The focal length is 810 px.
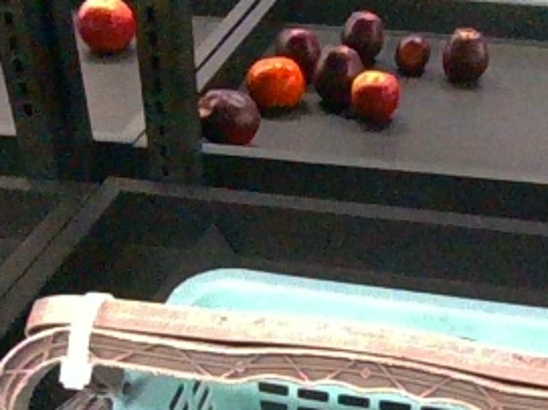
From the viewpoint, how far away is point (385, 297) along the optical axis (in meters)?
0.509

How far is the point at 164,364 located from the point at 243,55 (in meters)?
1.144

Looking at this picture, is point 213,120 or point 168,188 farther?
point 213,120

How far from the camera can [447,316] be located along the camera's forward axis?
19.49 inches

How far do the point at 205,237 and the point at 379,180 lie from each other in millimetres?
220

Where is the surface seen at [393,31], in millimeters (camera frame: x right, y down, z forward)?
(251, -363, 1689)

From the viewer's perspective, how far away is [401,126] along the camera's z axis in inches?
50.23

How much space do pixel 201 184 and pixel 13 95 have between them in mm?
222

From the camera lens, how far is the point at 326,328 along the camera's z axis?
0.294 meters

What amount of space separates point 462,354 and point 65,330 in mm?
149

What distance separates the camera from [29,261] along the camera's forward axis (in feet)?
2.616

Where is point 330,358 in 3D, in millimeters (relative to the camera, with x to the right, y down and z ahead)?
(21, 55, 287)

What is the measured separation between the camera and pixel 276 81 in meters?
1.314

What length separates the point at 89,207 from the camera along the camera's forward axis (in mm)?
885

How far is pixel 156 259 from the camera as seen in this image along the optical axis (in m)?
0.908

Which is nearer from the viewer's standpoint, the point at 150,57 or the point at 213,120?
the point at 150,57

